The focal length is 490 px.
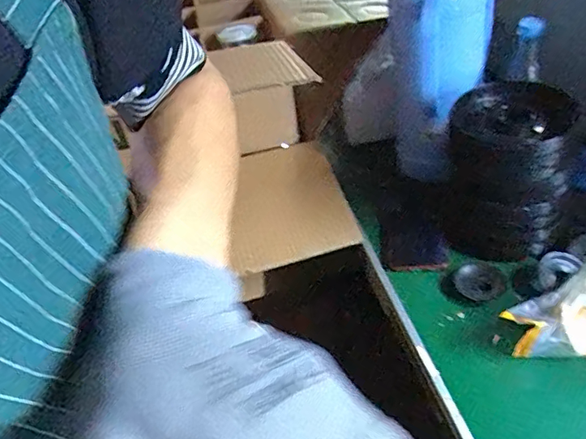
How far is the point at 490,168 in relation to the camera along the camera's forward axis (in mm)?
666

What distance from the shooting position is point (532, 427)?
0.474 metres

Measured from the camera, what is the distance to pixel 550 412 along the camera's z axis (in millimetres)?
481

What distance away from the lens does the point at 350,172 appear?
90.3 centimetres

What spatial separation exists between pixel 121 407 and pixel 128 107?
0.214 metres

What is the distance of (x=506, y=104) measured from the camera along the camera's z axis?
1.889ft

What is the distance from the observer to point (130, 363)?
188 millimetres

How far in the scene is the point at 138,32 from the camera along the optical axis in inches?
11.91

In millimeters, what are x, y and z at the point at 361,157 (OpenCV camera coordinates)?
(123, -110, 871)

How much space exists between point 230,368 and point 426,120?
61.3 cm

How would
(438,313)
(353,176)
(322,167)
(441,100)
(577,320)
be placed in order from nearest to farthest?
(577,320) → (438,313) → (441,100) → (322,167) → (353,176)

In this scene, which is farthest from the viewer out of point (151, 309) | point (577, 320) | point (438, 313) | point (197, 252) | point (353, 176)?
point (353, 176)

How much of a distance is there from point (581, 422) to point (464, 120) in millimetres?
382

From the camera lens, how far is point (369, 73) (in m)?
0.791

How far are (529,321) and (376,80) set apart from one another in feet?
1.500

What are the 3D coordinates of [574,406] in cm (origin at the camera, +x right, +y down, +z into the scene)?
(28.3, 18.8, 47.9)

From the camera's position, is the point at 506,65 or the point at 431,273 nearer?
the point at 431,273

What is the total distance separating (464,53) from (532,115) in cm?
13.6

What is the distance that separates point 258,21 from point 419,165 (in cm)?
35.2

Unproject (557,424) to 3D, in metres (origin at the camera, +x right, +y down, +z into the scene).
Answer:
(0.260, 0.202, 0.470)

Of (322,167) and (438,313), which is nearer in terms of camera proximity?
(438,313)

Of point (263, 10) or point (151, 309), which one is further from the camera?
point (263, 10)

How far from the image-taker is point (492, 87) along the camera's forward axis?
1.990 feet
